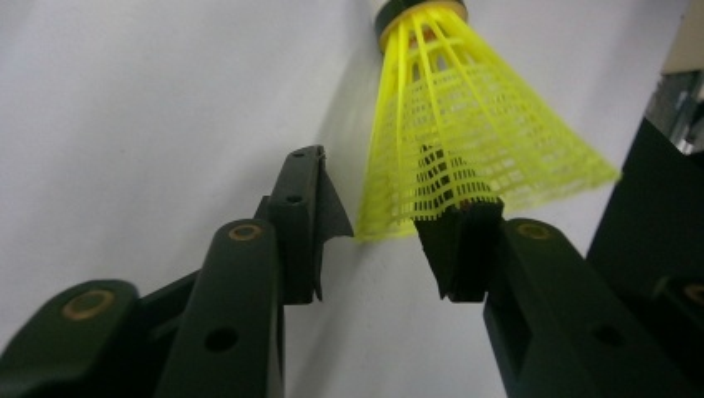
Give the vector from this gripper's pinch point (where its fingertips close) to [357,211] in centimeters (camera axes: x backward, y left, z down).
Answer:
(-2.2, 0.3, 0.9)

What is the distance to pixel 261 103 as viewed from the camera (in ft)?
0.411

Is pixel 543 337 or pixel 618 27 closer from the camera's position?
pixel 543 337

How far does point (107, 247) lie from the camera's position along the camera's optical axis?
0.103m

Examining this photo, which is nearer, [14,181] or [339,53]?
[14,181]

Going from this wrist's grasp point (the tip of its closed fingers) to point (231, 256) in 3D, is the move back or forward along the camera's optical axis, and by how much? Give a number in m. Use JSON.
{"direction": "back", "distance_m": 0.041}

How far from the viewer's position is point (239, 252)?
68mm

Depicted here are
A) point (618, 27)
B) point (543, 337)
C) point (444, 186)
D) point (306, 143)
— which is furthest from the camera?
point (618, 27)

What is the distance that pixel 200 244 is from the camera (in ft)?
0.368

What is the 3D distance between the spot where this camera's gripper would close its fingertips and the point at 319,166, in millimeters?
15

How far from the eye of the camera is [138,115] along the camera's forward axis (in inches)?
4.27

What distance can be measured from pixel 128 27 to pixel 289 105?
5.4 cm

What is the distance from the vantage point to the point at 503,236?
0.080 m

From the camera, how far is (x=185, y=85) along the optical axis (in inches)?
4.55

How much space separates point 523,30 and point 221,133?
0.165m

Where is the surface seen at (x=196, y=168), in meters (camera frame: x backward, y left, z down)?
(-0.113, 0.049, -0.010)

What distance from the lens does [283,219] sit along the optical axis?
0.079 meters

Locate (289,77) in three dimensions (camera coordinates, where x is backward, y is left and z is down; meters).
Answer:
(-0.131, 0.023, -0.045)

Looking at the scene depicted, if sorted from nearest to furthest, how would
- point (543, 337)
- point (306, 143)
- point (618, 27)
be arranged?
1. point (543, 337)
2. point (306, 143)
3. point (618, 27)

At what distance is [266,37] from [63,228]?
0.088m

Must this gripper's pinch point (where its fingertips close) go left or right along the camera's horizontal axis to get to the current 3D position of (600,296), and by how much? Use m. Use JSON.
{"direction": "right", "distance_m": 0.039}

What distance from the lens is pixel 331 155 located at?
133 mm

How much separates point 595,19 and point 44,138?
0.269 metres

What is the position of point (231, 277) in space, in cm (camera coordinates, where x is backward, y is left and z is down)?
(-6.2, 2.1, 1.4)

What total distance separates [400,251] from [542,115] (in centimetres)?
7.7

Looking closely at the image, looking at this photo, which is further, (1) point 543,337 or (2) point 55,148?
(2) point 55,148

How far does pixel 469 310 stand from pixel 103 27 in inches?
6.84
